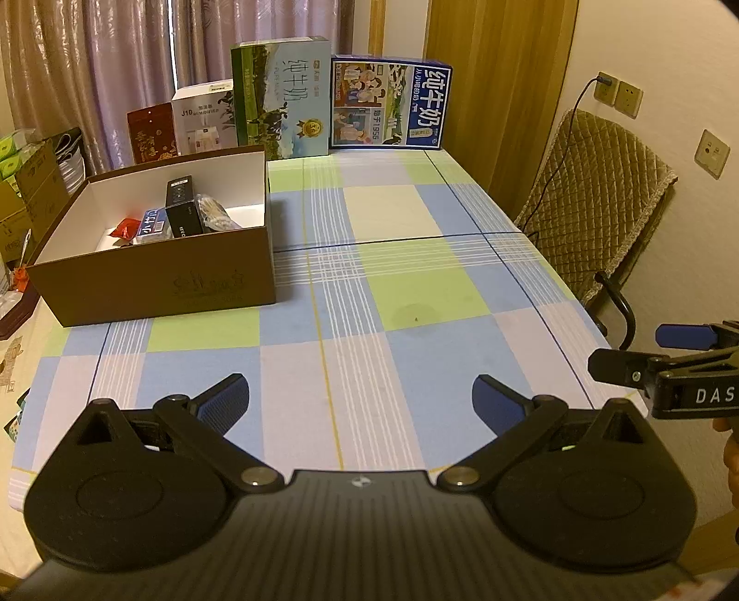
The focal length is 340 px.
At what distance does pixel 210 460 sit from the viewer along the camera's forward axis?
63mm

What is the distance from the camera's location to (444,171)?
2.416 ft

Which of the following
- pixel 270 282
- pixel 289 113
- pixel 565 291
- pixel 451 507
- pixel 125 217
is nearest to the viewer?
pixel 451 507

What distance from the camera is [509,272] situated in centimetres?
50.2

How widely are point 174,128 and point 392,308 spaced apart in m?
0.60

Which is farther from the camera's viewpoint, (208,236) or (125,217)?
(125,217)

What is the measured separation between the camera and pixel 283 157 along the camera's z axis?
2.392 feet

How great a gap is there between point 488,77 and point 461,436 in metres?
0.93

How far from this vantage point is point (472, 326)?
0.42m

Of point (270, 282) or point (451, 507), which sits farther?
point (270, 282)

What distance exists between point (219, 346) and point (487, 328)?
332mm

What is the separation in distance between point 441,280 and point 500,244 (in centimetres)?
15.7

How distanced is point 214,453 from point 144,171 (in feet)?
1.91

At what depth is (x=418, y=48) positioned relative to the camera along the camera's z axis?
28.98 inches

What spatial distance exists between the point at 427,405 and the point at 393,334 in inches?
3.98

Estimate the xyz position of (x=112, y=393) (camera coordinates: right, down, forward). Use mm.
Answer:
(-289, 116, 312)

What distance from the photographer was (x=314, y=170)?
70.0cm

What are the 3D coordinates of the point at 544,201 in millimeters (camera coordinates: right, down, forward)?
(598, -300, 976)

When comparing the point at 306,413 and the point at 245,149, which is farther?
the point at 245,149

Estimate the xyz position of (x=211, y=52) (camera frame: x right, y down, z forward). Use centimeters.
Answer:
(-66.9, -108.5, 115.8)

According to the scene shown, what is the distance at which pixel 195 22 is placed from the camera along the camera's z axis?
1.01 m

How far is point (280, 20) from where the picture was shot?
1139 mm

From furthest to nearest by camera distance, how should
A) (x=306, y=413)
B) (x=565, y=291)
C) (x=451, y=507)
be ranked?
(x=565, y=291), (x=306, y=413), (x=451, y=507)
